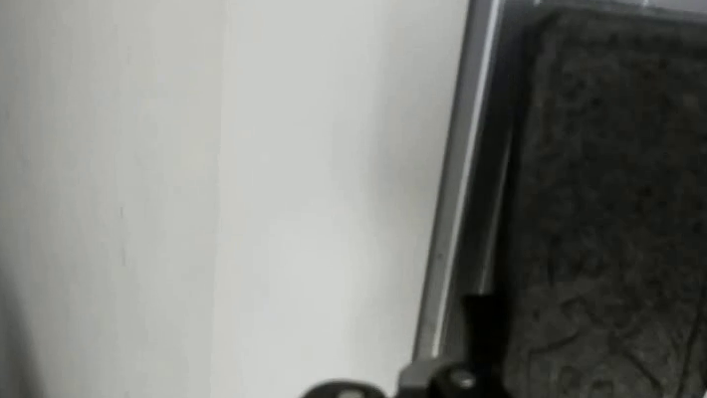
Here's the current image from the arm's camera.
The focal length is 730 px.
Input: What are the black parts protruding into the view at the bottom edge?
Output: They appear to be parts of the gripper that carries the camera.
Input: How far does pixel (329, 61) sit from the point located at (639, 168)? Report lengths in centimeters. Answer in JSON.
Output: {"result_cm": 19.3}
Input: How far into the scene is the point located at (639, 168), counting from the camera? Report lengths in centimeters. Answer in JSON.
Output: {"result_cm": 14.6}
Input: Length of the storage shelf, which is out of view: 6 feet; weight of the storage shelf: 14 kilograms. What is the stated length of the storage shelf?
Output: The stated length of the storage shelf is 6 feet.
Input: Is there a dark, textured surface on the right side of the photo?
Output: Yes, a dark, textured surface occupies the right side of the photo.
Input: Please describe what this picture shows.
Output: The picture shows a close, slightly blurred view of a plain pale surface beside a grey, metallic-looking edge and a dark, mottled panel, with black gripper parts at the bottom.
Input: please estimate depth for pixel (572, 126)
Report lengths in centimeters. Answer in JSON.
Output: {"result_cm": 14.6}
